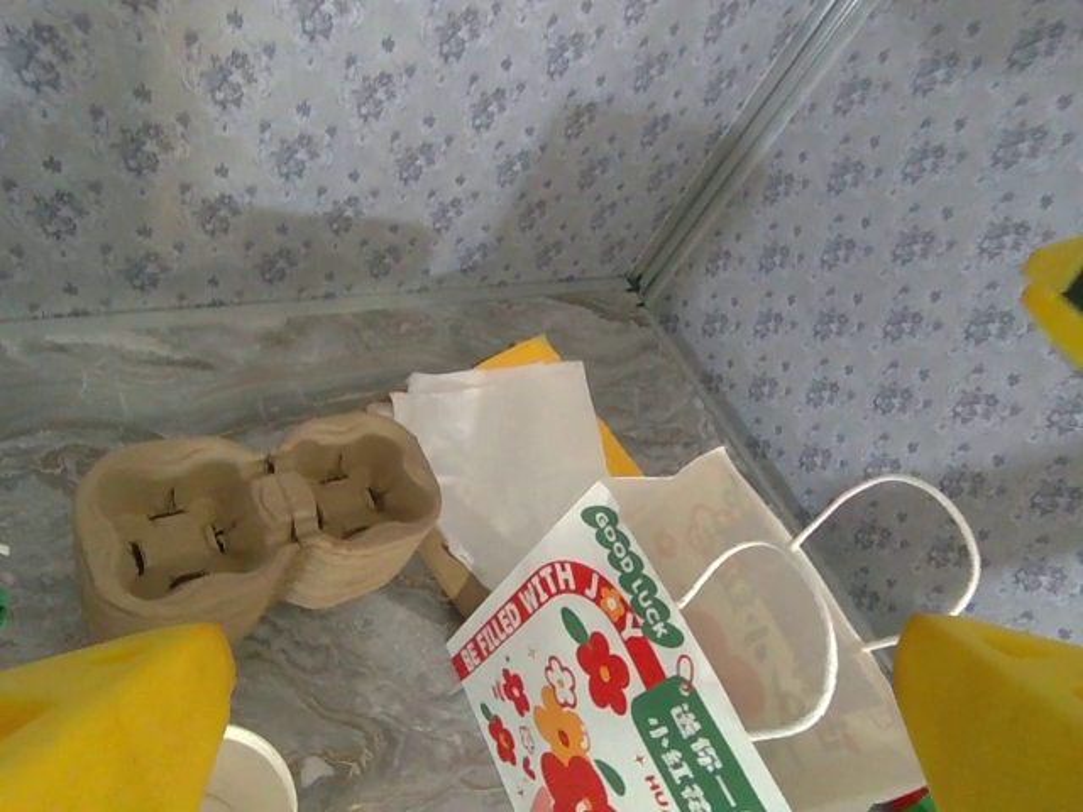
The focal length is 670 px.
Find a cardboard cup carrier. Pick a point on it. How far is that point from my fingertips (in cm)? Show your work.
Where the fingertips would meet: pixel (559, 656), depth ≈ 9.3 cm
Cardboard cup carrier: pixel (254, 516), depth ≈ 40.7 cm
Forward = object depth − fingertip depth = 40.7 − 9.3 = 31.4 cm
Right of the fingertips ≈ -18.3 cm
Down from the fingertips ≈ 3.3 cm
Total distance = √(forward² + right² + down²) = √(31.4² + (-18.3)² + 3.3²) = 36.5 cm
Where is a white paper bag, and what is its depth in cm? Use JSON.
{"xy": [643, 677], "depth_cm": 35.4}
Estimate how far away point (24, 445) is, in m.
0.50
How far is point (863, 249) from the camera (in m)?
0.77
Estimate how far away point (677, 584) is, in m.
0.48
